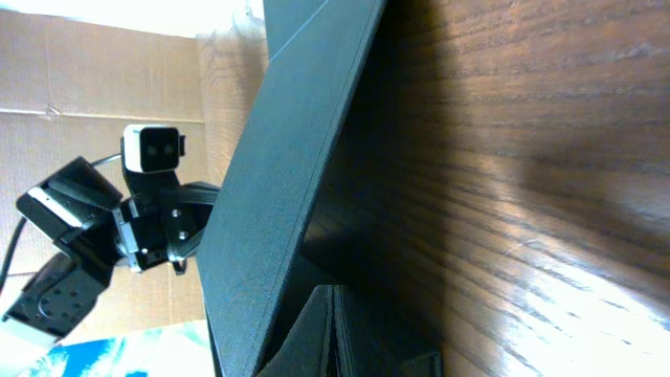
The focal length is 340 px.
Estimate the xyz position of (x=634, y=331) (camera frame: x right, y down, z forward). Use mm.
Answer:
(68, 32, 76)

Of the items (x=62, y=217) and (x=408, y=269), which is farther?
(x=62, y=217)

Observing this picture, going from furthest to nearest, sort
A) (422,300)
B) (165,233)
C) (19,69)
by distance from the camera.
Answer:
(19,69) > (165,233) > (422,300)

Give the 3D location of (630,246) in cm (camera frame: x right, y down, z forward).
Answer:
(6.6, 1.3, 7.4)

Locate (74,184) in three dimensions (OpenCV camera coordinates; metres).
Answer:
(-0.253, -0.002, 0.331)

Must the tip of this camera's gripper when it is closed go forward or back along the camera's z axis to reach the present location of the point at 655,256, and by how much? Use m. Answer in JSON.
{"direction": "back", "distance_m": 0.024}

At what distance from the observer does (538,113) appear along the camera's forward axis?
8.9cm

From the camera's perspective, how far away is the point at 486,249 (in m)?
0.111

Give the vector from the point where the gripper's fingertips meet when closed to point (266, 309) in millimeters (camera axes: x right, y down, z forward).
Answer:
(-20, 2, 8)

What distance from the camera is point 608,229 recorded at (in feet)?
0.255

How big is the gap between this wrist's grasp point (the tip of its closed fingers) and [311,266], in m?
0.158

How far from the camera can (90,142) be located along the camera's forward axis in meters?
0.831

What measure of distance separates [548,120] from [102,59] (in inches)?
39.24

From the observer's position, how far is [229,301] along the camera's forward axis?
14.1 cm

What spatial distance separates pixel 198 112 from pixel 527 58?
0.955 m

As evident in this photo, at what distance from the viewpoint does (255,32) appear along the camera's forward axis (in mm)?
336

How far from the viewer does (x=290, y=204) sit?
4.62 inches

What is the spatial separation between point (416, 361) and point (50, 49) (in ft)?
3.309

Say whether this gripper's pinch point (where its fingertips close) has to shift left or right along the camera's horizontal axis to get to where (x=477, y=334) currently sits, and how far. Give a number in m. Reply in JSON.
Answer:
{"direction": "right", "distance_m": 0.052}

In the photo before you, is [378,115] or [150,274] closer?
[378,115]

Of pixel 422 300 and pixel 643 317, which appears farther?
pixel 422 300

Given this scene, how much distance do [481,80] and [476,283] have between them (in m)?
0.067

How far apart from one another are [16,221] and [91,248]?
652 mm

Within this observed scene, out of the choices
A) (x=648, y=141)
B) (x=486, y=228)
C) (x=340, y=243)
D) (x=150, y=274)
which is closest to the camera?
(x=648, y=141)

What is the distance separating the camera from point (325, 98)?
0.125 m

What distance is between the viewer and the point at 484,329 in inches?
4.55

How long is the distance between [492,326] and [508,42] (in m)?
0.089
